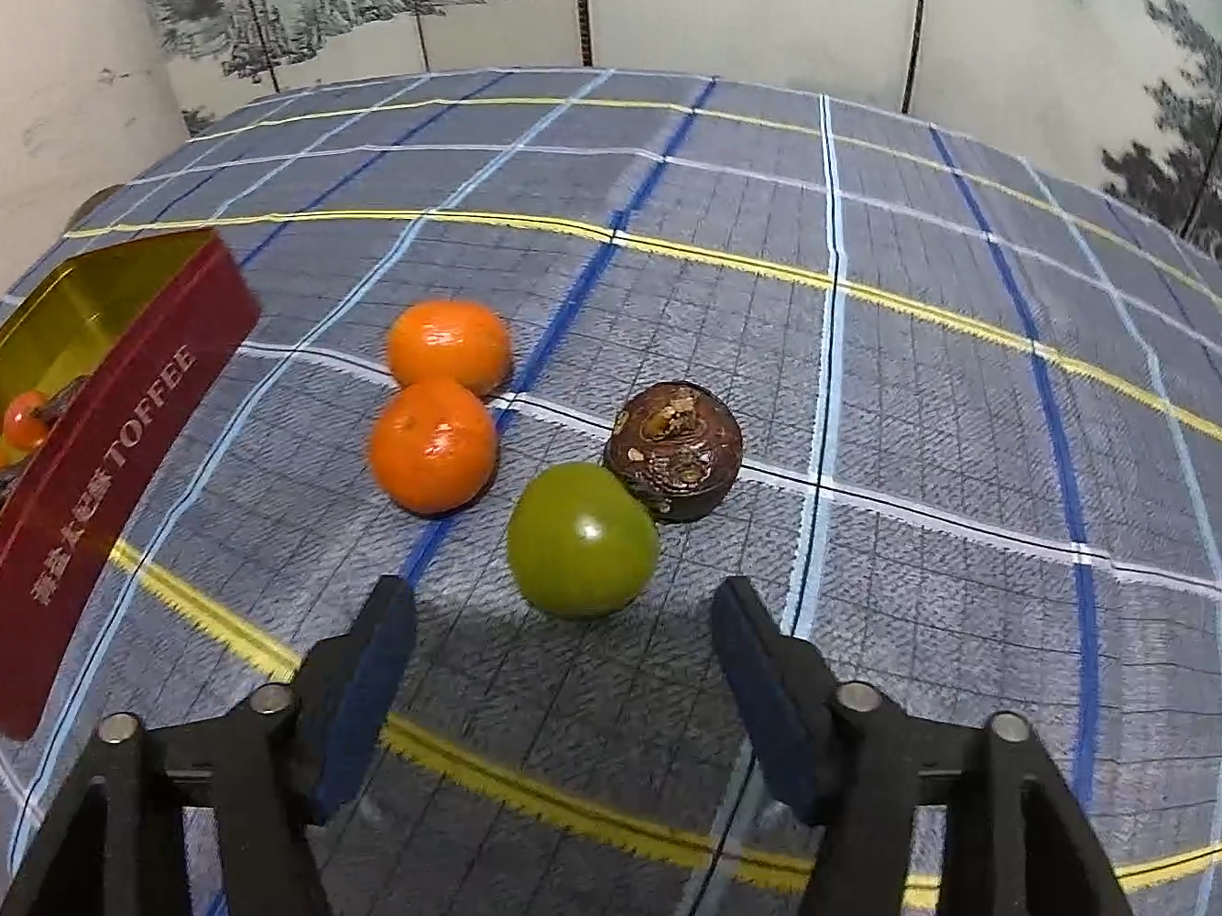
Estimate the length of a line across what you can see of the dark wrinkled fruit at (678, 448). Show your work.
Physical size: about 3.7 cm
Opposite edges: (630, 398), (724, 495)
Apparent size = sqrt((724 - 630)^2 + (495 - 398)^2) = 135 px
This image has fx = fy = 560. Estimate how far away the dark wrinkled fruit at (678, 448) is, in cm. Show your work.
Depth = focal length * physical size / apparent size = 560 * 3.7 / 135 = 15.3 cm
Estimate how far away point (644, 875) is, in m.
0.10
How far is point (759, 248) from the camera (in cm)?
23.9
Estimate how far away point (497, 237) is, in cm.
26.0
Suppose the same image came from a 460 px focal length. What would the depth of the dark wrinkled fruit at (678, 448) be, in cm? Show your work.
Depth = focal length * physical size / apparent size = 460 * 3.7 / 135 = 12.6 cm
